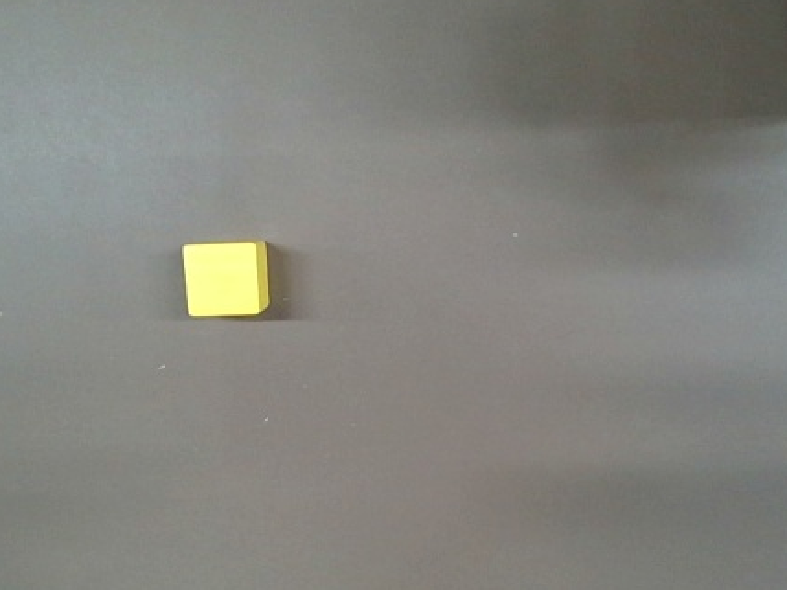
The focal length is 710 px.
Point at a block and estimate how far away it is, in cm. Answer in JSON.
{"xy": [225, 278], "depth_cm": 48.1}
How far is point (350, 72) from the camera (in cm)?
49.9
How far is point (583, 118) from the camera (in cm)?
49.8
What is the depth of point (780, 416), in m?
0.53
